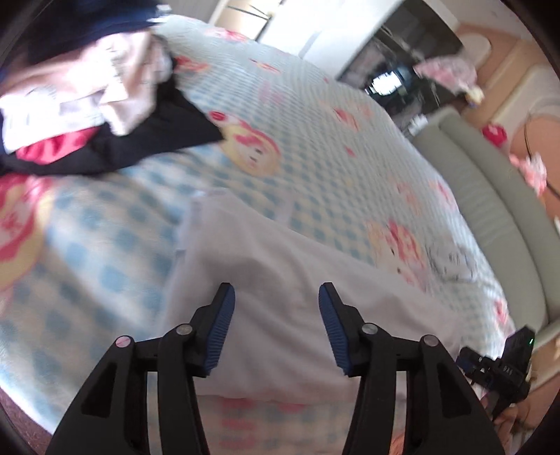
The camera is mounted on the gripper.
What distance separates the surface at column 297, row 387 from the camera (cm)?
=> 12.5 cm.
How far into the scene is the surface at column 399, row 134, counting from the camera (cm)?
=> 92.1 cm.
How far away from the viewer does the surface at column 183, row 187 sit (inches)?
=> 7.4 in.
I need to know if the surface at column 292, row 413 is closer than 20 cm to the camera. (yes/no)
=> Yes.
